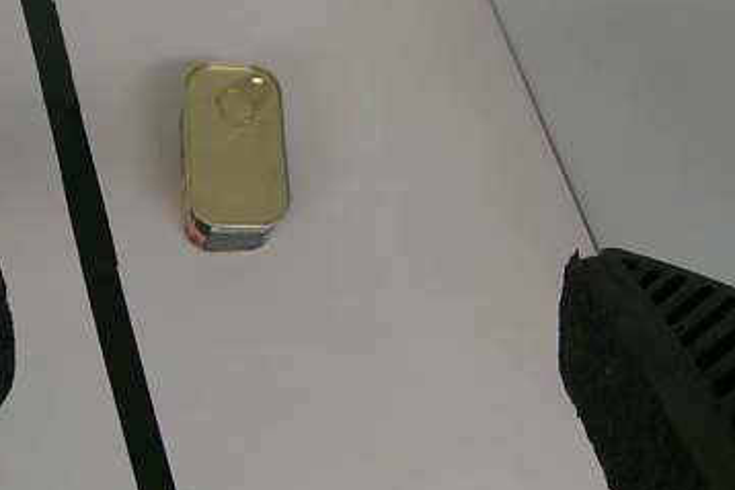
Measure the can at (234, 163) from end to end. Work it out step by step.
Physical size ≈ 10.4 cm
Edges: (229, 67), (239, 249)
Size in the image = sqrt((239 - 229)^2 + (249 - 67)^2) = 182 px
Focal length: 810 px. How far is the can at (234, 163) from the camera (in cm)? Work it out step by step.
Depth = focal length * physical size / size in the image = 810 * 10.4 / 182 = 46.3 cm
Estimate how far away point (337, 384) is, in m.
0.46
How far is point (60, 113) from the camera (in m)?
0.48
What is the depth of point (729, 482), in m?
0.07
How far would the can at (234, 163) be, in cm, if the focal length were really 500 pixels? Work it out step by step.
Depth = focal length * physical size / size in the image = 500 * 10.4 / 182 = 28.6 cm
